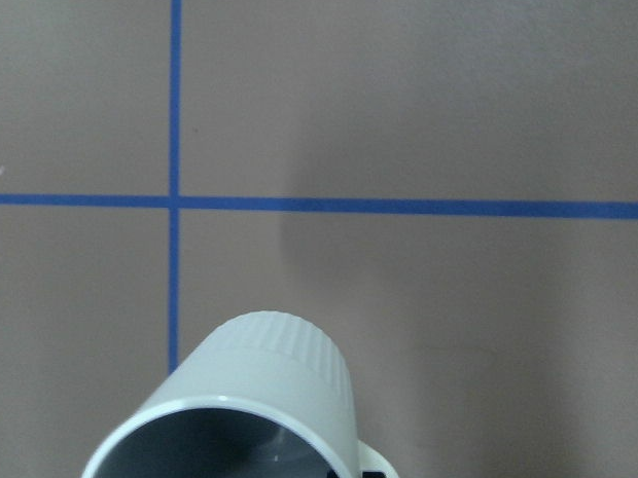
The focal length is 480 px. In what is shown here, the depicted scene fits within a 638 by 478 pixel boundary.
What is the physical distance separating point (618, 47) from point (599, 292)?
0.468 feet

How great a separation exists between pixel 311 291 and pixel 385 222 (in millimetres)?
74

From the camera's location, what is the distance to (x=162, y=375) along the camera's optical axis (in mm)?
397

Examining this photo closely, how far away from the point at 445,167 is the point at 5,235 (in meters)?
0.412

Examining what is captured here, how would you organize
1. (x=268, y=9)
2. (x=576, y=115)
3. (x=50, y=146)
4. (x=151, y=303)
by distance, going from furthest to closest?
(x=50, y=146)
(x=151, y=303)
(x=268, y=9)
(x=576, y=115)

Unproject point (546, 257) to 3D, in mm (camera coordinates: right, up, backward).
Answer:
(139, -11, -292)

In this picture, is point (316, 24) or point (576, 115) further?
point (316, 24)

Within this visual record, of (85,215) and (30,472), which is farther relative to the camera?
(30,472)

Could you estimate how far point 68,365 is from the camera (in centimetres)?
43.4

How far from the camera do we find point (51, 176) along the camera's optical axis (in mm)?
431

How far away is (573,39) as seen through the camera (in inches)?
11.08

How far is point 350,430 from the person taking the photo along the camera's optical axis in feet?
0.467

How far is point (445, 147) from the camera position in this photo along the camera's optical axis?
1.017 ft

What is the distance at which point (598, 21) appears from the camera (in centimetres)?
27.7

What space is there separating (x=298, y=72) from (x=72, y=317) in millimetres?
295

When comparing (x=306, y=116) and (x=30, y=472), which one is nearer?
(x=306, y=116)

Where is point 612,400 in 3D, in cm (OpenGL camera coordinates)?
(17.5, -9.6, -28.3)

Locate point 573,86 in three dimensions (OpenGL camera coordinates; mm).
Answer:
(151, 90, -283)

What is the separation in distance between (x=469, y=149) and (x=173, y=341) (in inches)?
10.75

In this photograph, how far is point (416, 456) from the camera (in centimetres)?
32.6

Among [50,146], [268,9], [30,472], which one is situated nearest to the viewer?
[268,9]

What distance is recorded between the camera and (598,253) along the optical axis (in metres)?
0.282
